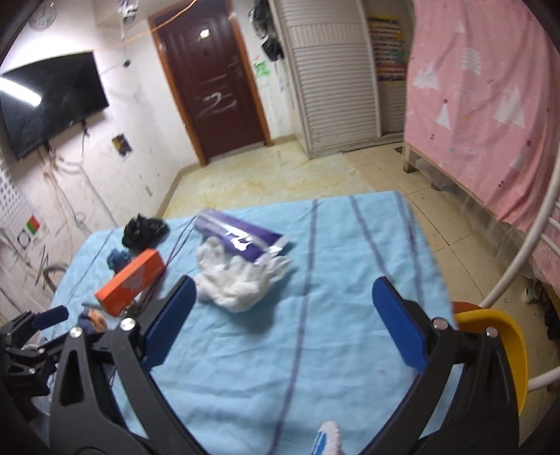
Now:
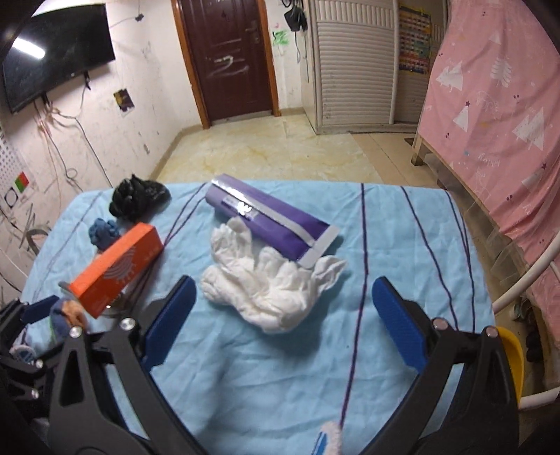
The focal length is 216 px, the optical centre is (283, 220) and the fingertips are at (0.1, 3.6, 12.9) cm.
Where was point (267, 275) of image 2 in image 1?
[233, 273]
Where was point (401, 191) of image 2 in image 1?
[348, 200]
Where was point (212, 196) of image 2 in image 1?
[198, 225]
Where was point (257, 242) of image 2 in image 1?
[229, 253]
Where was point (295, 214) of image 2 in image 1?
[257, 230]
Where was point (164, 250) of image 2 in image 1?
[166, 268]
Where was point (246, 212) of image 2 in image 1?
[221, 233]
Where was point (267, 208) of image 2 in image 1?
[235, 228]
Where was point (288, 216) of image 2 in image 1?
[251, 232]
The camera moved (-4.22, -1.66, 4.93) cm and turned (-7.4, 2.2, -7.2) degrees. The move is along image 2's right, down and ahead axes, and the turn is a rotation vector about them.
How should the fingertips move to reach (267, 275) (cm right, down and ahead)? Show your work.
In image 1: (233, 273)
Lens distortion: small
Corrected for the turn = (233, 273) rotated by (7.4, -2.2, 7.2) degrees = (221, 238)
Parallax in x = 221 − 267 = -46 px
Pixels from centre = 221 − 283 = -62 px
Depth = (focal length × move right − pixels from centre × move ahead) / parallax = (216 × (-4.22) − (-62) × 4.93) / (-46) = (-911.52 − (-305.66)) / (-46) = -605.86 / (-46) = 13.2 cm
Right of the camera = (x − centre x) × depth / focal length = (267 − 283) × 13.2 / 216 = -1.0 cm
Down from the camera = (y − centre y) × depth / focal length = (275 − 220) × 13.2 / 216 = 3.4 cm
From the fingertips = (right, down, depth) − fingertips = (-1.0, 3.4, 13.2) − (0.1, 3.6, 12.9) = (-1.1, -0.2, 0.3) cm
Would the fingertips close on that exact spot? yes
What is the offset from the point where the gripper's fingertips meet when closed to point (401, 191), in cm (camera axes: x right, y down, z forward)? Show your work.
In image 1: (348, 200)
Lens distortion: too large to triangulate
Depth by eye ≈ 18.1 cm
Right of the camera ≈ 11.1 cm
Down from the camera ≈ -2.8 cm
From the fingertips = (right, down, depth) − fingertips = (11.1, -2.8, 18.1) − (0.1, 3.6, 12.9) = (11.0, -6.4, 5.2) cm
Would the fingertips close on that exact spot? no
